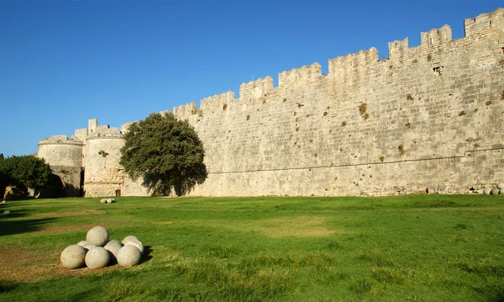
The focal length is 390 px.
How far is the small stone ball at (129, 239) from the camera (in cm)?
828.1
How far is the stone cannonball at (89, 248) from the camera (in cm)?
769.3
